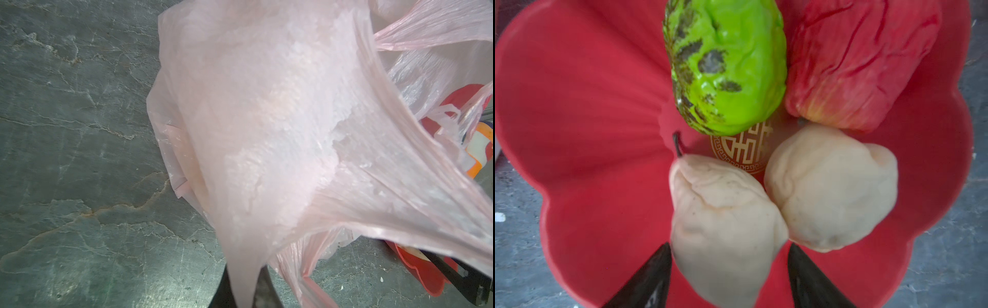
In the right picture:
Viewed through the wrist-mounted camera, the green bumpy fruit at (727, 66) is displaced vertically from the gripper's boresight by 8.6 cm up.
Right now, the cream pear at (722, 219) is 2.6 cm from the gripper tips.
In its own frame, the gripper should go toward the red dish at (588, 133) by 8.4 cm left and 5.1 cm up.
To be level with the red fruit at (855, 61), the gripper must still advance 2.4 cm.
